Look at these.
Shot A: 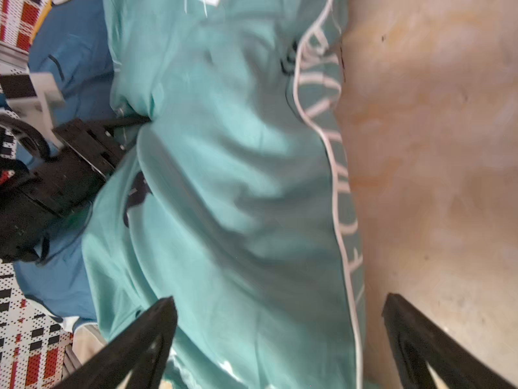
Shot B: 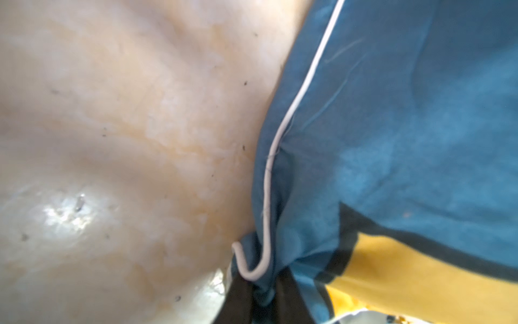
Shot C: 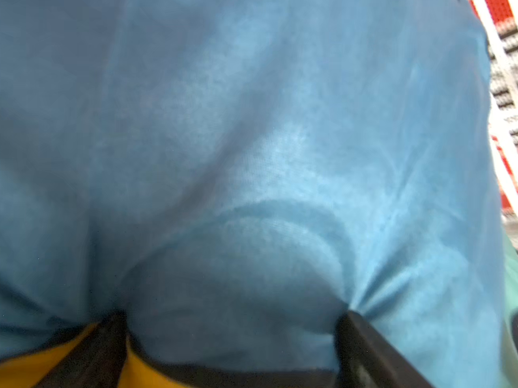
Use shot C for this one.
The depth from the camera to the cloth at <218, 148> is 6.7 cm.
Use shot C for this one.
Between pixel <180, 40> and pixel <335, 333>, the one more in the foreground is pixel <180, 40>.
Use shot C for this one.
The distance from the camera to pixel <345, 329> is 9.2 cm.
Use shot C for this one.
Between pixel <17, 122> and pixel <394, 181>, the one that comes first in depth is pixel <17, 122>.
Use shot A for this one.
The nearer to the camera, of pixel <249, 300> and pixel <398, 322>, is pixel <398, 322>.
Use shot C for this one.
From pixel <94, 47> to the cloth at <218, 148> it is 3.7 cm.
